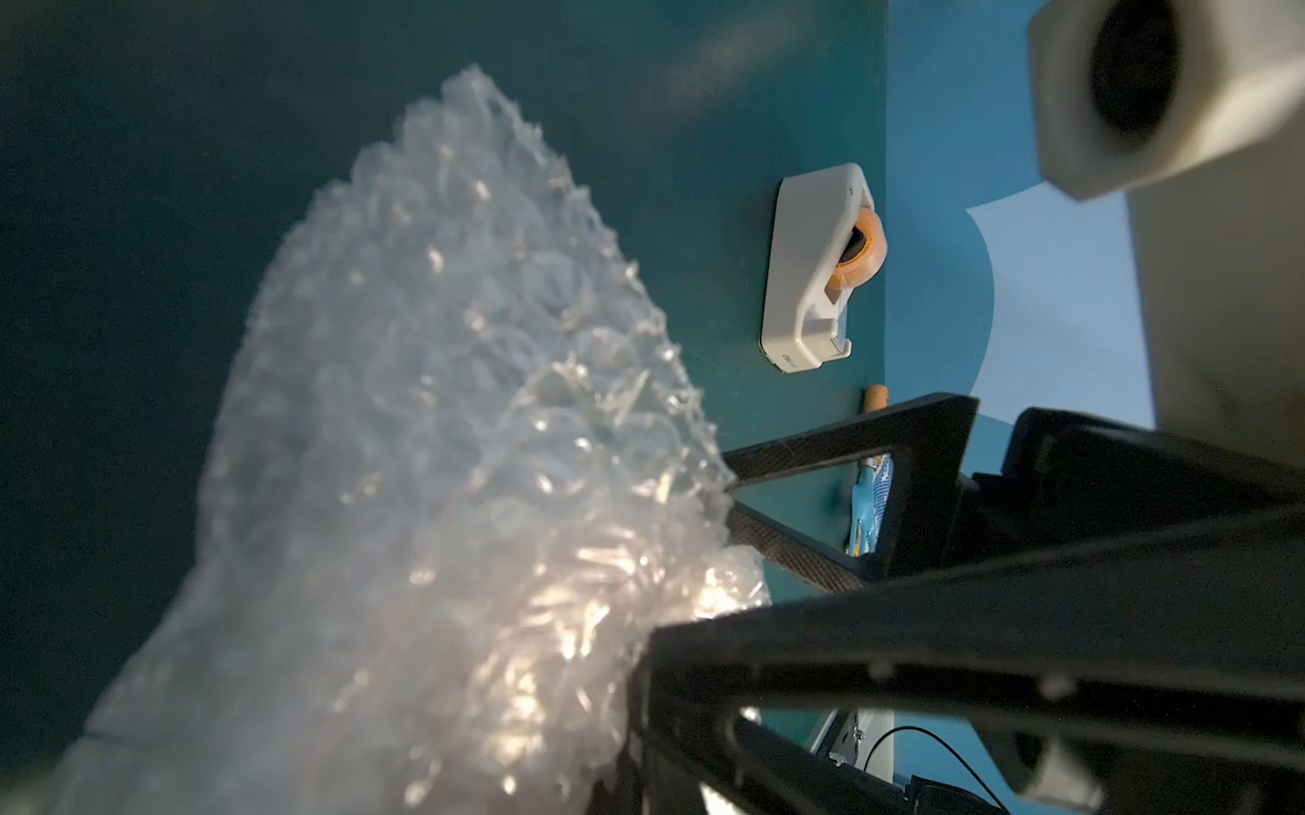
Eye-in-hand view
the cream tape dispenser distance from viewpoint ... 0.27 metres
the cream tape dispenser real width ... 0.07 metres
